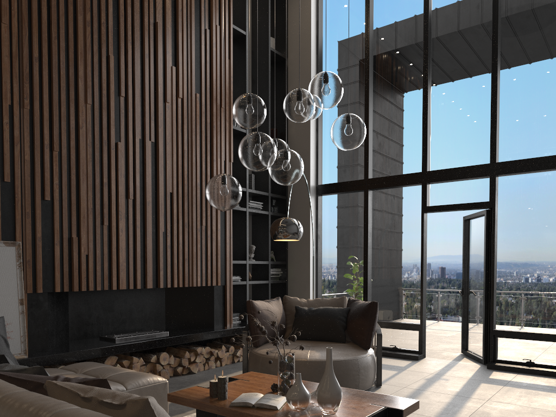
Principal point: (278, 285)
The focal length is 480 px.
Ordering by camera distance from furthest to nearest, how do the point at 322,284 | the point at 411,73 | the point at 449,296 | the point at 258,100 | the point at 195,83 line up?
1. the point at 449,296
2. the point at 322,284
3. the point at 411,73
4. the point at 195,83
5. the point at 258,100

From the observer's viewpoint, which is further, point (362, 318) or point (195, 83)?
point (195, 83)

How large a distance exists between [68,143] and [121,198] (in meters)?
0.72

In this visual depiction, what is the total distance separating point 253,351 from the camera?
4.93 m

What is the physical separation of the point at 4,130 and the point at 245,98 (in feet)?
7.30

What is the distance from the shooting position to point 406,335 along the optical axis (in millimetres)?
6652

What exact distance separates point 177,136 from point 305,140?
2.43 metres

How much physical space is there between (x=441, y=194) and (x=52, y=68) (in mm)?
4729

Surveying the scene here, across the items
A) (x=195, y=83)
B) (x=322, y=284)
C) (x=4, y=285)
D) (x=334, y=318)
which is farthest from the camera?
(x=322, y=284)

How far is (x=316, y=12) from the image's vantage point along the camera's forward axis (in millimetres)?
7287

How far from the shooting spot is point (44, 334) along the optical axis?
435 cm

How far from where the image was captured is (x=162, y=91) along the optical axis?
17.5 ft

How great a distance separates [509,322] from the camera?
5.87 metres

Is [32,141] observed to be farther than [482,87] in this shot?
No

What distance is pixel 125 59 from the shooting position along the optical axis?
16.2 feet

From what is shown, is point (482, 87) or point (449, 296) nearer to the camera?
point (482, 87)

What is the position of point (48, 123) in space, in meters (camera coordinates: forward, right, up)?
(4.29, -2.07, 1.47)

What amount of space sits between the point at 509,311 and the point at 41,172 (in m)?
5.39

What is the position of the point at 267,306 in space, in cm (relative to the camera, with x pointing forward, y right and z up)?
(526, -11, -23)

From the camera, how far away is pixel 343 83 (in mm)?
7163

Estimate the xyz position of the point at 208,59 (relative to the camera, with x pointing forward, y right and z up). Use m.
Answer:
(5.85, -0.86, 2.78)

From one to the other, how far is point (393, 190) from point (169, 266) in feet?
11.0

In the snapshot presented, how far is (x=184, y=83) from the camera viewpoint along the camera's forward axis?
555cm
